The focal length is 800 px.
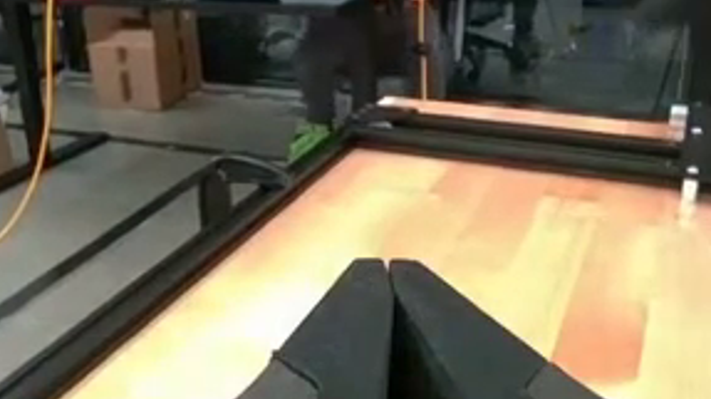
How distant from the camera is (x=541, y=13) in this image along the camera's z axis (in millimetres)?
3477

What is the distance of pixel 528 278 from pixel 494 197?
0.451ft

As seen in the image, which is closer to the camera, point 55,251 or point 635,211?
point 635,211

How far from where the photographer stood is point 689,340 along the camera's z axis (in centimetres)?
50.0

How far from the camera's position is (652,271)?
0.576 metres

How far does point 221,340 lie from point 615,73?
3266 mm

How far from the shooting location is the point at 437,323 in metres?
0.084

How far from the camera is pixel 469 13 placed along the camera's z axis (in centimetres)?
353.0

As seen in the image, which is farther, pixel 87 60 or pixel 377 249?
pixel 87 60

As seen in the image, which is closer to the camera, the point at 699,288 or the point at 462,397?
the point at 462,397

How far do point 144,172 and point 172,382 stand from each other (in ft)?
8.336

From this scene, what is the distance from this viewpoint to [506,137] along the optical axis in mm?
800

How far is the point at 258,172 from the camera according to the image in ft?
2.226

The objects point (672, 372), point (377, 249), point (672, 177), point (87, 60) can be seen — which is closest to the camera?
point (672, 372)

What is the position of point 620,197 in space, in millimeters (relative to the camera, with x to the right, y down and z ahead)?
(223, -3, 692)

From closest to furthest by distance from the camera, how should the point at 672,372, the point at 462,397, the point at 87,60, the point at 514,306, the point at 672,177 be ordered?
the point at 462,397
the point at 672,372
the point at 514,306
the point at 672,177
the point at 87,60

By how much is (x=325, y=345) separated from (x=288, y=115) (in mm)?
3408

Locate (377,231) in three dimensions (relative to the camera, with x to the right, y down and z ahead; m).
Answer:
(0.017, 0.025, 0.638)

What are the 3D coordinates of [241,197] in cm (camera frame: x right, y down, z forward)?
(-10.0, -0.3, 69.3)

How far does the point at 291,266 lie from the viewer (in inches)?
23.08

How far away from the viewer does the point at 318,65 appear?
2.663 m

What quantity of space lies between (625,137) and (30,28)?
2478 mm

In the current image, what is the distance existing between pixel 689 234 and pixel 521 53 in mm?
3022
